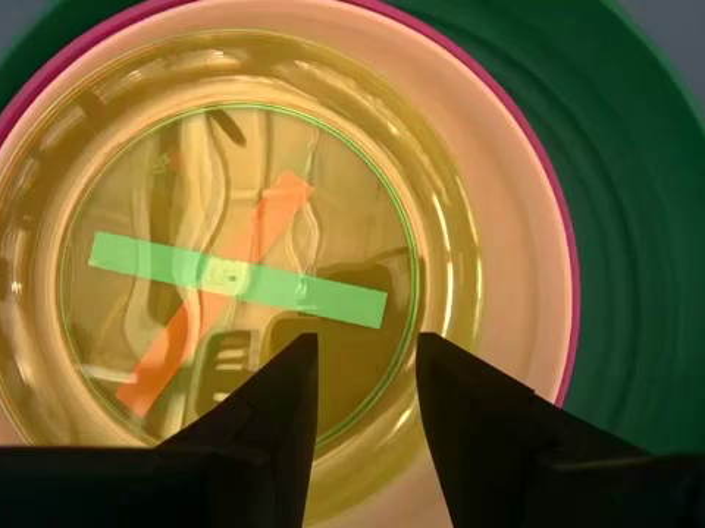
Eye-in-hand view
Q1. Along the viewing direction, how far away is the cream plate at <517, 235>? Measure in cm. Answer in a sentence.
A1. That's 15.2 centimeters.

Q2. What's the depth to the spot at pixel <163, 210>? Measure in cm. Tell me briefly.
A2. Around 15.2 centimeters.

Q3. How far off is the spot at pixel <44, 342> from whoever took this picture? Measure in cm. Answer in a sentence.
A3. The spot at pixel <44, 342> sits about 14.4 centimeters away.

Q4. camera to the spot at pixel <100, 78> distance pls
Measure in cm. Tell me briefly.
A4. 14.4 centimeters.

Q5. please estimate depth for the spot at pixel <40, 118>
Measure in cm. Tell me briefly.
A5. Close to 13.9 centimeters.

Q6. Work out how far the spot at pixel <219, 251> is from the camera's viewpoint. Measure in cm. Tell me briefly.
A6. Looks like 15.2 centimeters.

